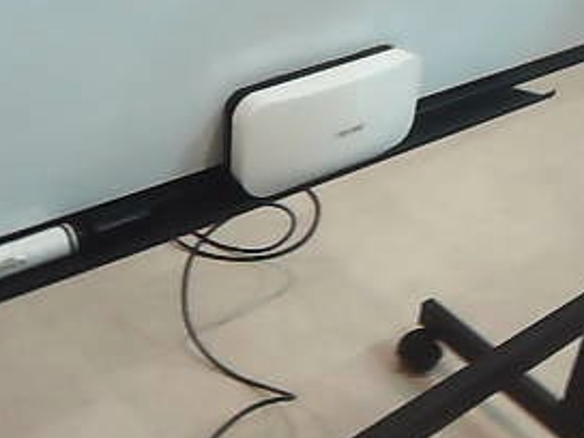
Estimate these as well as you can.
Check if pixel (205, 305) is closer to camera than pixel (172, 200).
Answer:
No
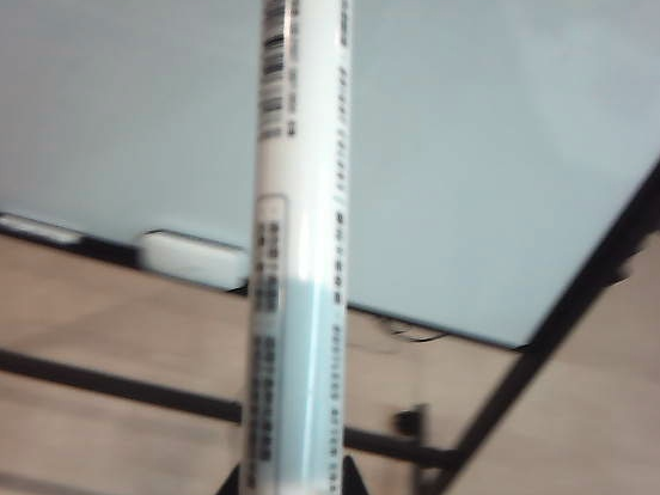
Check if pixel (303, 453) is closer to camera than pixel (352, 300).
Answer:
Yes
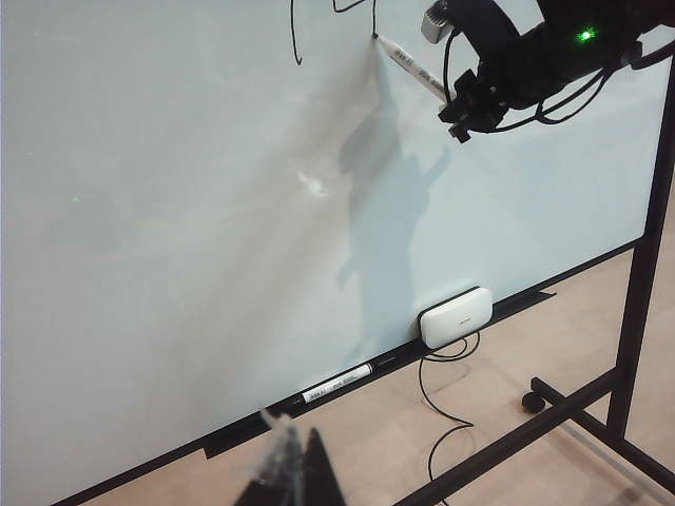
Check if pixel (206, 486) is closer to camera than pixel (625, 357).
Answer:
No
